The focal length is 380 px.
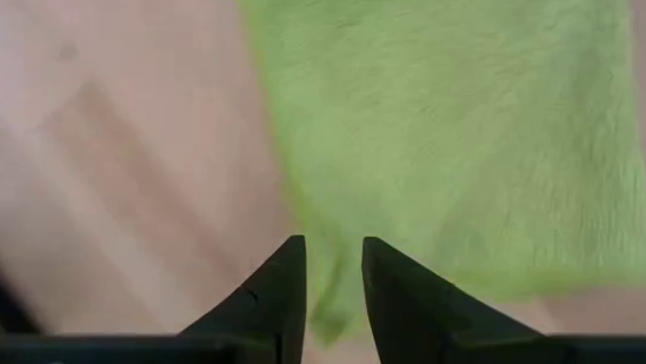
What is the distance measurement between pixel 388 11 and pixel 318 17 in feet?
0.10

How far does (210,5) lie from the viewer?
0.16 metres

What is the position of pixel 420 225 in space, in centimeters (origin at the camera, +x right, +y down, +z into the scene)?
(4.1, 1.9, 16.5)

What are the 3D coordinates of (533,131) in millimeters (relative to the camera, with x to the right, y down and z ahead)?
(87, -21, 162)

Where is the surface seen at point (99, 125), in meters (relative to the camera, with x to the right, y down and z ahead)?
(-0.100, -0.025, 0.167)

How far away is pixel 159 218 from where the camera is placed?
0.17 meters

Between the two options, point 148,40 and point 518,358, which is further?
point 148,40

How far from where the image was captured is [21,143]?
16.8 cm

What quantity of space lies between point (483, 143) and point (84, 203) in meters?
0.18

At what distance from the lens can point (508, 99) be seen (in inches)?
6.38

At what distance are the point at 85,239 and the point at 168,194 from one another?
46 millimetres

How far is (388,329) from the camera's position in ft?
0.27

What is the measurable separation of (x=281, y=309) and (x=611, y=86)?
170mm

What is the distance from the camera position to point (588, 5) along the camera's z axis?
16.0cm

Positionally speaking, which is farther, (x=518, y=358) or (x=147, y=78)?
(x=147, y=78)

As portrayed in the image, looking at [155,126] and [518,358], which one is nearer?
[518,358]

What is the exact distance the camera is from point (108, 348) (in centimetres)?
3.3

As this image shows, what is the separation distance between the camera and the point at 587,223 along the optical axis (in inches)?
6.45

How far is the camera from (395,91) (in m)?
0.16

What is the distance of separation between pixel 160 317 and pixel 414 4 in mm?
177
